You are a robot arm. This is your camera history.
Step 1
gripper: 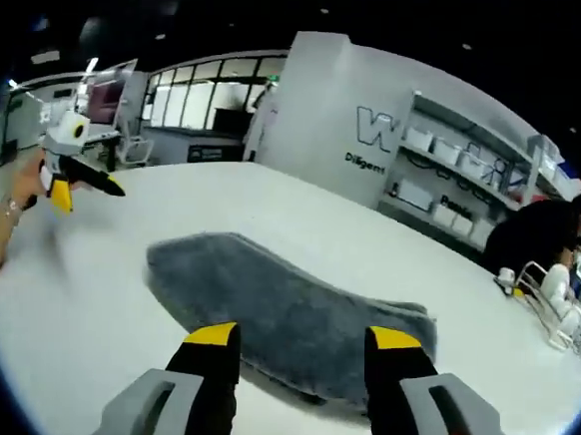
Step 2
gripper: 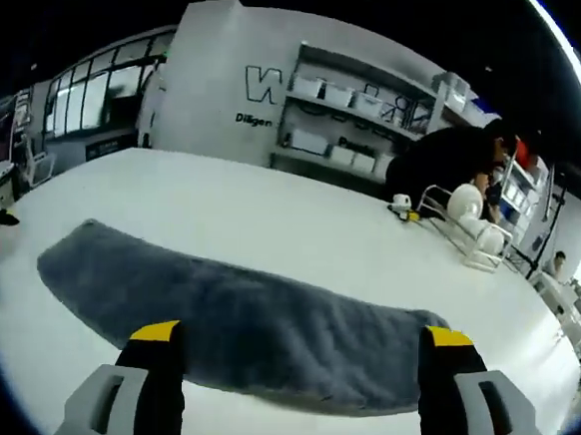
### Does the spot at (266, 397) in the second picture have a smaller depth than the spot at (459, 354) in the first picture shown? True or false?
True.

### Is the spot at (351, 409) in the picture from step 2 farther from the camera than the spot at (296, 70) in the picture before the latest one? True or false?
False.

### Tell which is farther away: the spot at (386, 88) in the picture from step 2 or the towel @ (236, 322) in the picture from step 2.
spot at (386, 88) in the picture from step 2

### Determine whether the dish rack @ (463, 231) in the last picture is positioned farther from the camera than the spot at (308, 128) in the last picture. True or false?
False.

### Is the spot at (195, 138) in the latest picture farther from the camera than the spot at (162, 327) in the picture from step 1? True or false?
True.

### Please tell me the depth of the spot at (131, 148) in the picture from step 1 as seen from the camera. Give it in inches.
69.3

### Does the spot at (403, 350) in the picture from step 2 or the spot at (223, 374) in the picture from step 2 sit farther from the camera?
spot at (403, 350) in the picture from step 2

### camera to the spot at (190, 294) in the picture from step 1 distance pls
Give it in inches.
7.7

